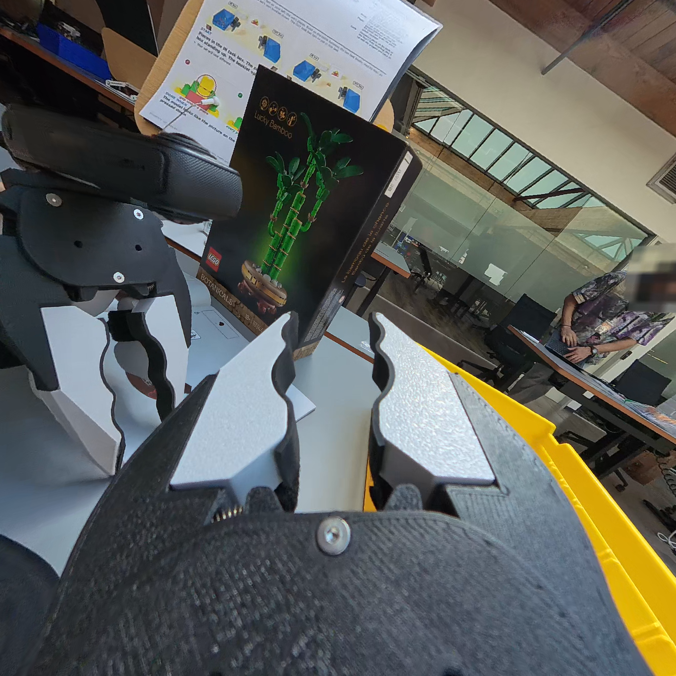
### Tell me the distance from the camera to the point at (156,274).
~180 mm

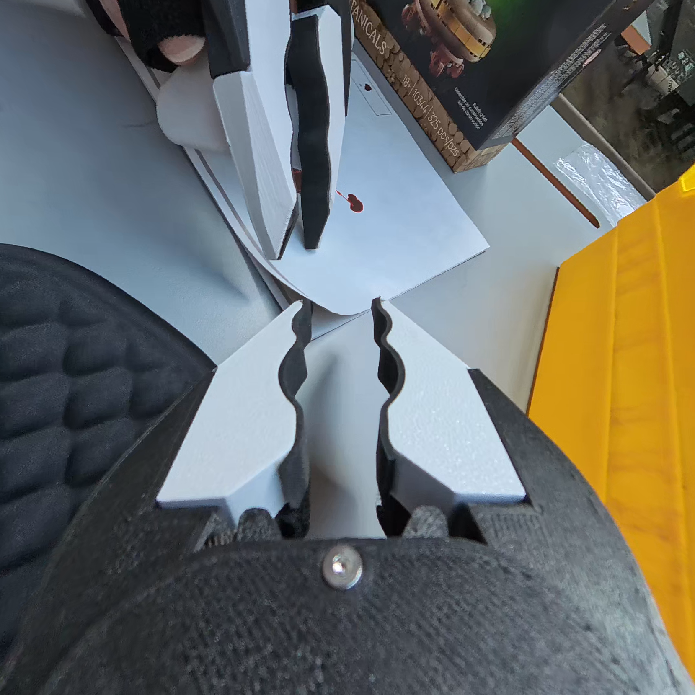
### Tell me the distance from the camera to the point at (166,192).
~153 mm

